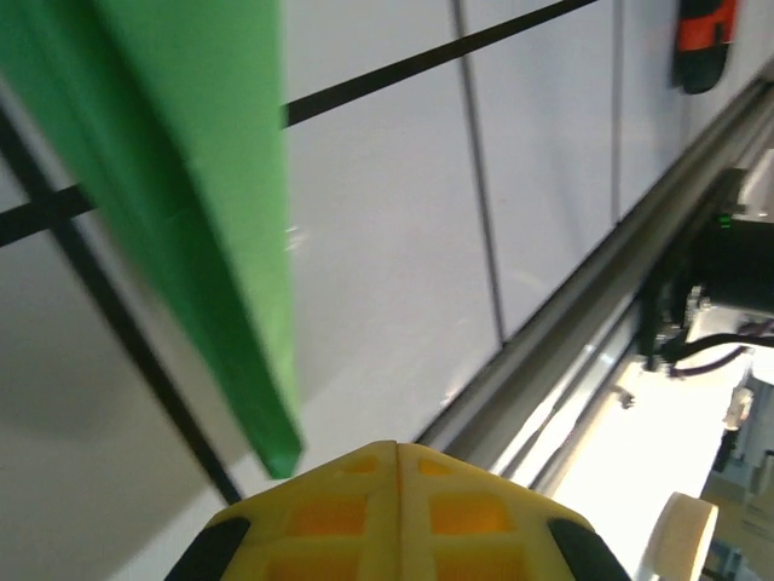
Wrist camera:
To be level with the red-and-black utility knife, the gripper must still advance 182 millimetres.
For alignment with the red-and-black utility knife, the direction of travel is right.
